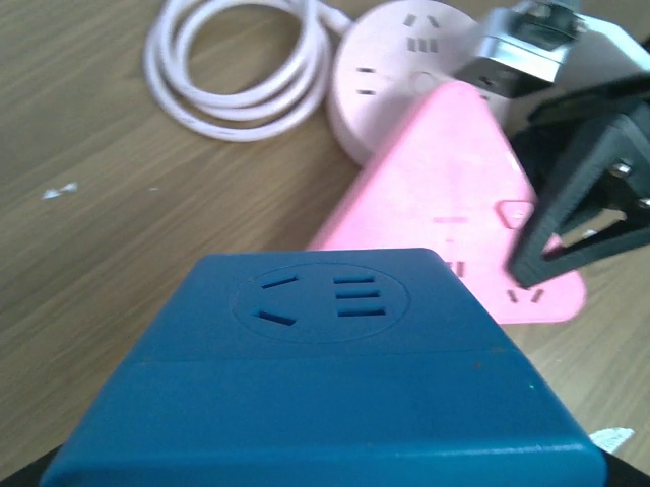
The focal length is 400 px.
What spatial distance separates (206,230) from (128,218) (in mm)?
42

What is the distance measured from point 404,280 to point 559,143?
0.595 ft

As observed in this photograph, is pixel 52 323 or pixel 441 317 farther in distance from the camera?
pixel 52 323

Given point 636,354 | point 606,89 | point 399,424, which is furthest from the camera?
point 636,354

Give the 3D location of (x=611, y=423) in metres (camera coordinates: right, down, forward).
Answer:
(0.163, 0.099, 0.223)

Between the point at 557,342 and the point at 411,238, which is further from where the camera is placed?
the point at 557,342

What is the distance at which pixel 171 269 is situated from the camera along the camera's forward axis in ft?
0.692

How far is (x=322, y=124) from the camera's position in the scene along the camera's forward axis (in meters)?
0.245

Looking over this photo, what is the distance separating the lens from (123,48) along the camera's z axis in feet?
0.785

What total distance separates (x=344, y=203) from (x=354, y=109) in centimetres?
5.9

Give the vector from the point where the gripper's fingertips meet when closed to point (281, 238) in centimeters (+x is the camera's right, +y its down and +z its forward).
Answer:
(-2.4, -3.9, 12.8)

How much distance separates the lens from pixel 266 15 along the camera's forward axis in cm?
25.9

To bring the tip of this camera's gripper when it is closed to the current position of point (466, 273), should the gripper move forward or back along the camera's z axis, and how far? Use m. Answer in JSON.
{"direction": "forward", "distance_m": 0.093}

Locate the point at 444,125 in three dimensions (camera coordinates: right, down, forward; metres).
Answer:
(0.055, -0.056, 0.182)

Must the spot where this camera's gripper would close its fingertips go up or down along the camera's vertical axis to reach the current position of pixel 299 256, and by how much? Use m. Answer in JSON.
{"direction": "up", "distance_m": 0.032}

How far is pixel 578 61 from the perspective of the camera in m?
0.190

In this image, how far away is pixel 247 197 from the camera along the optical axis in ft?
0.743

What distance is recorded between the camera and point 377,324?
0.200ft

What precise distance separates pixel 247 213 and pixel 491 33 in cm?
15.0

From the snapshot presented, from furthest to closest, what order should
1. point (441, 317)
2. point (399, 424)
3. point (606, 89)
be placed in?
1. point (606, 89)
2. point (441, 317)
3. point (399, 424)

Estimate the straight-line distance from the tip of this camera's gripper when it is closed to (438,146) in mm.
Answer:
130

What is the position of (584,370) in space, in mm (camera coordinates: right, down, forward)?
(151, 71, 228)

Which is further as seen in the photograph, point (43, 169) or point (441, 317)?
point (43, 169)

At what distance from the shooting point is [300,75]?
0.239 metres

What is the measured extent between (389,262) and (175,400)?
50 millimetres

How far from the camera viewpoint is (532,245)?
18.4 cm

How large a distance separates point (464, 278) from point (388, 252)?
113 mm
